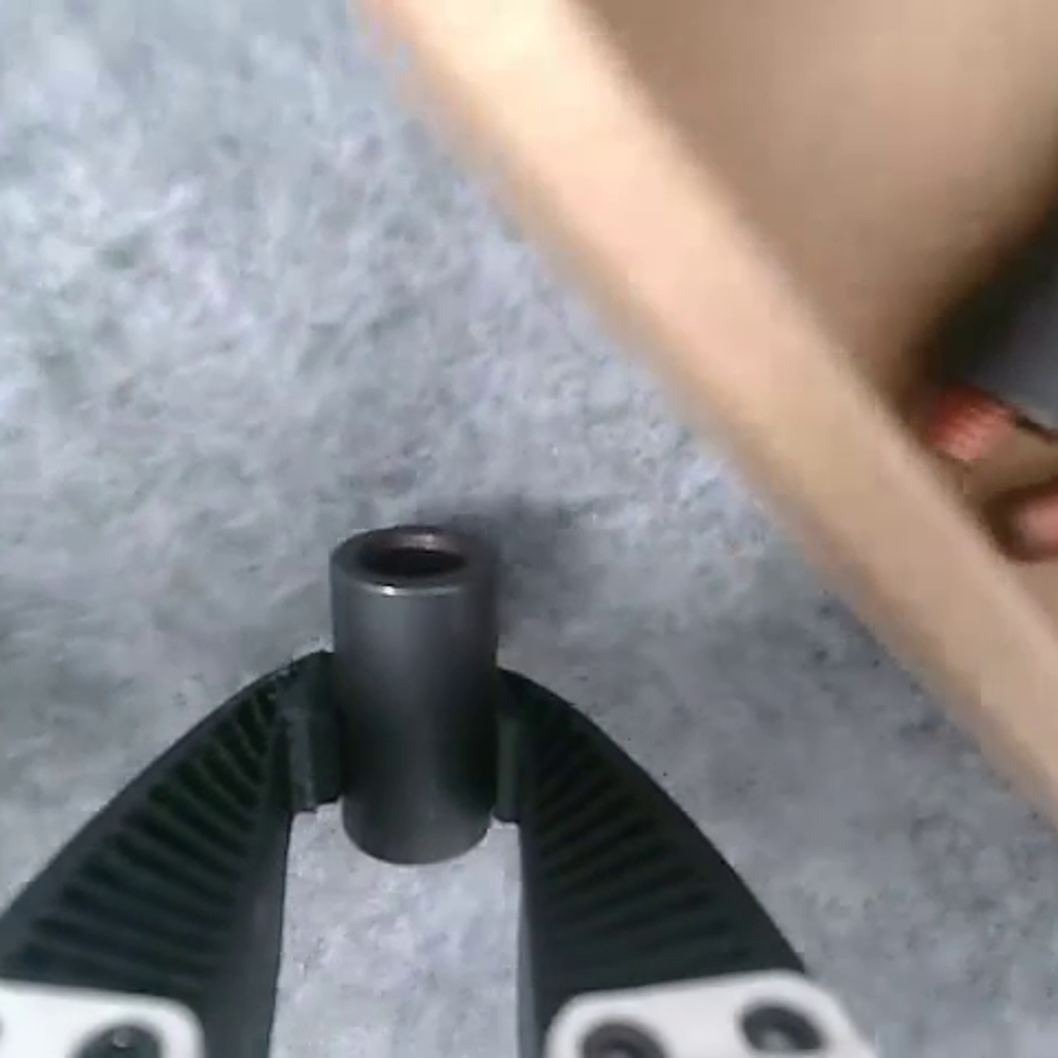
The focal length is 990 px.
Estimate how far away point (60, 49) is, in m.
0.104
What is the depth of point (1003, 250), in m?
0.115
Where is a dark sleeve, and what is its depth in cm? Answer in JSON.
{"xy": [415, 627], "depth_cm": 10.3}
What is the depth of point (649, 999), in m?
0.076
